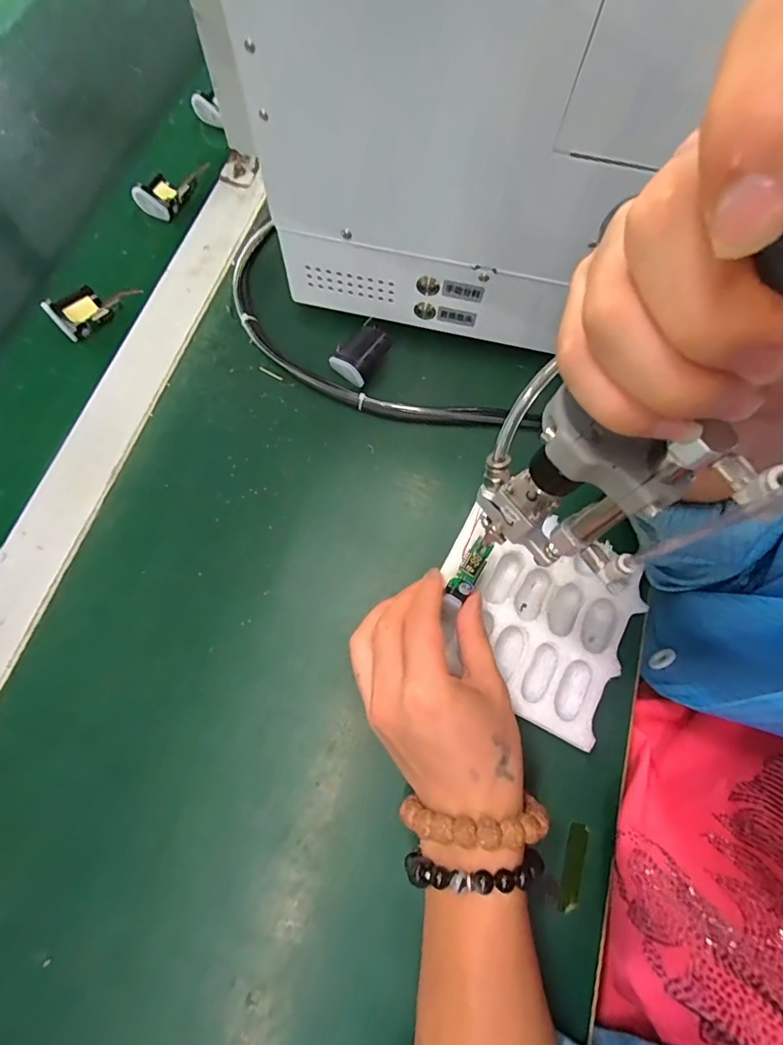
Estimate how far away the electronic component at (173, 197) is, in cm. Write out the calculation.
Opposite edges: (132, 200), (209, 165)
Actual size ≈ 8.1 cm
Size in the image = √((209 − 132)² + (200 − 165)²) = 85 px
Focal length ≈ 480 px
Distance = focal length × actual size ÷ size in the image = 480 × 8.1 ÷ 85 = 45.7 cm
